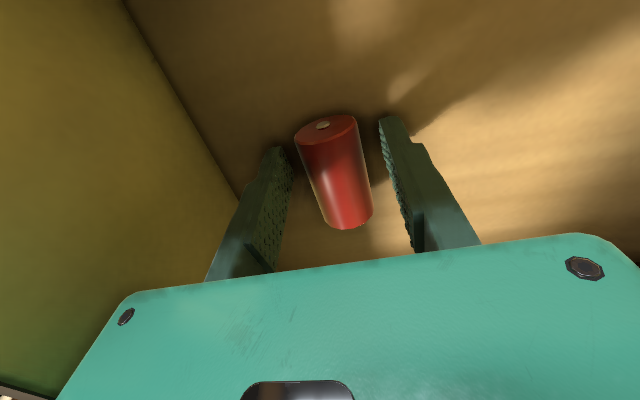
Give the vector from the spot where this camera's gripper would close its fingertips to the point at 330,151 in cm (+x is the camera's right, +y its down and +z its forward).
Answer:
(-0.3, 1.3, -3.5)

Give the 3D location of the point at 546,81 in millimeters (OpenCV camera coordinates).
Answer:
(110, -57, 112)

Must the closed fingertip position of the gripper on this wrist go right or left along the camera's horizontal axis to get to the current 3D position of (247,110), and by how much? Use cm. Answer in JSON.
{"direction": "left", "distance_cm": 4.9}

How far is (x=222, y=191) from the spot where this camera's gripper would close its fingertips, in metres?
0.080

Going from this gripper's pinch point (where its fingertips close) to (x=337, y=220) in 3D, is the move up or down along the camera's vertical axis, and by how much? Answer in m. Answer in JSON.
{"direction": "down", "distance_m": 0.047}

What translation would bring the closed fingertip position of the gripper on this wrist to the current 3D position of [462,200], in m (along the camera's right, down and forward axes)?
(0.090, 0.036, 0.017)

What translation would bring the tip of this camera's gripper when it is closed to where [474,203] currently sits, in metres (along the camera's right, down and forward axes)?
(0.098, 0.038, 0.017)

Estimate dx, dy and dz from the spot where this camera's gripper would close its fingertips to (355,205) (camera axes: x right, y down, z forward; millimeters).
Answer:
(12, 38, -14)

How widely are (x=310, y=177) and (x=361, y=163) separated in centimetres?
2.8

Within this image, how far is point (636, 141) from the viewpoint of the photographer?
4.99 inches

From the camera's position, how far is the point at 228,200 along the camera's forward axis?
6.29 inches

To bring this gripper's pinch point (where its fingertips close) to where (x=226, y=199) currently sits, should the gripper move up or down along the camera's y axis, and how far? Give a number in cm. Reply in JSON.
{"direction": "down", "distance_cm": 3.5}

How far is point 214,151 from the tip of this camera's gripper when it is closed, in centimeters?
7.5

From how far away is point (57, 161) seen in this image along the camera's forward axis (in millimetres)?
73

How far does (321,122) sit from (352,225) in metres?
0.060

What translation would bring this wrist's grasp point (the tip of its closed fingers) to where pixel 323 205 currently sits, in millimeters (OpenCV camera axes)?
(-6, 39, -10)

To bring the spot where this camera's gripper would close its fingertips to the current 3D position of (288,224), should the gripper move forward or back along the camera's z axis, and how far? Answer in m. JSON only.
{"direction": "forward", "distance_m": 0.042}

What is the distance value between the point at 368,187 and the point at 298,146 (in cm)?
4.6

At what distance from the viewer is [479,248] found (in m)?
0.044

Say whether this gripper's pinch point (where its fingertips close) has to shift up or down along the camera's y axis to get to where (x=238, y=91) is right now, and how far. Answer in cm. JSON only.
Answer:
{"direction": "up", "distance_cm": 2.3}
